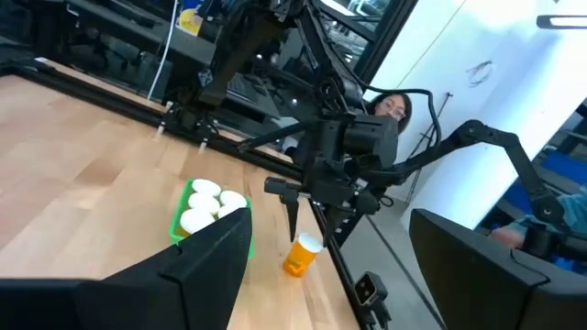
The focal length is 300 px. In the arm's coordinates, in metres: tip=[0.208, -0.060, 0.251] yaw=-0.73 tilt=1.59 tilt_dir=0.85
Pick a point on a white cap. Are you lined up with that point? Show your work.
White cap: at (203, 202)
Where the gripper would land if it went straight down: below the image
Error right in the image: about -0.066 m
Error up in the image: about 0.298 m
Image right, in the arm's axes = (cos(yaw), sin(yaw)) = (cos(-0.73), sin(-0.73)) = (0.745, -0.667)
Image up, in the arm's axes = (-sin(yaw), cos(yaw)) = (0.667, 0.745)
Move = error right * image right + error up * image up = -0.066 * (0.745, -0.667) + 0.298 * (0.667, 0.745) = (0.150, 0.266) m
New position = tip + move = (0.208, -0.060) + (0.150, 0.266) = (0.358, 0.206) m
Length of the move = sqrt(0.150^2 + 0.266^2) = 0.305 m
Lined up (within 0.02 m)? 0.305 >= 0.02, so no
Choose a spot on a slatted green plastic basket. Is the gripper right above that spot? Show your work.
Slatted green plastic basket: at (182, 206)
Where the gripper would land if it went straight down: below the image
Error right in the image: about -0.090 m
Error up in the image: about 0.297 m
Image right, in the arm's axes = (cos(yaw), sin(yaw)) = (cos(-0.73), sin(-0.73)) = (0.745, -0.667)
Image up, in the arm's axes = (-sin(yaw), cos(yaw)) = (0.667, 0.745)
Move = error right * image right + error up * image up = -0.090 * (0.745, -0.667) + 0.297 * (0.667, 0.745) = (0.131, 0.281) m
New position = tip + move = (0.208, -0.060) + (0.131, 0.281) = (0.339, 0.221) m
Length of the move = sqrt(0.131^2 + 0.281^2) = 0.310 m
Lined up (within 0.02 m)? 0.310 >= 0.02, so no
